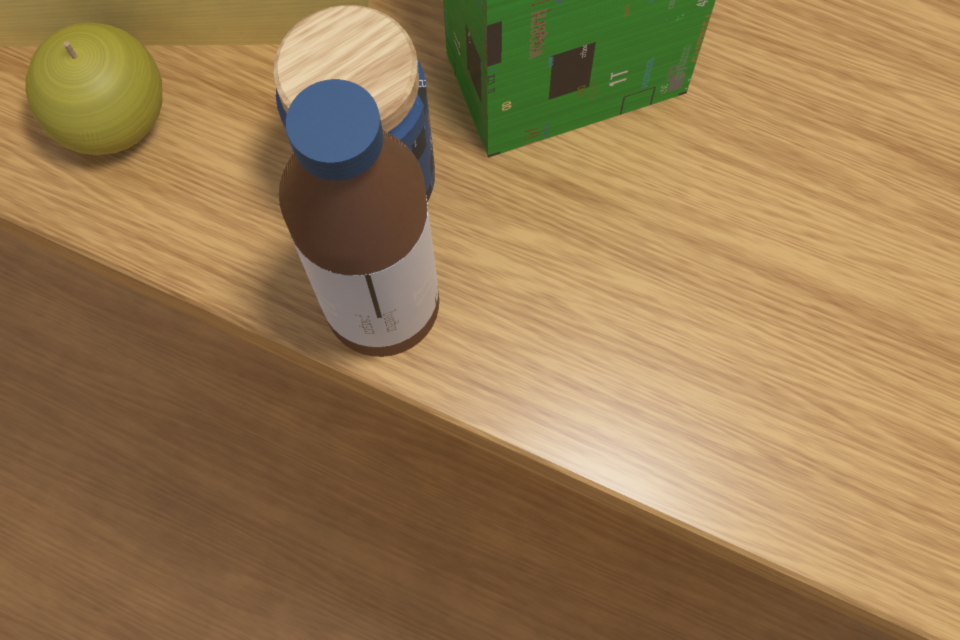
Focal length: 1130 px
**Question:** Distance of the point at x=356, y=350 from the lens? In m, please.
**Answer:** 0.511 meters.

**Question:** Can you tell how far the point at x=24, y=27 is from the camera? In m, please.
**Answer:** 0.552 meters.

**Question:** Is the bottle seen at x=359, y=220 less than 0.93 meters from the camera? Yes or no?
**Answer:** Yes.

**Question:** Measure the straight-line distance from the point at x=392, y=346 to the bottle seen at x=359, y=220. In m, please.
**Answer:** 0.122 meters.

**Question:** Distance from the point at x=628, y=505 to the point at x=24, y=27? In m, please.
**Answer:** 0.368 meters.

**Question:** distance camera the point at x=41, y=70
In m, please.
**Answer:** 0.503 meters.

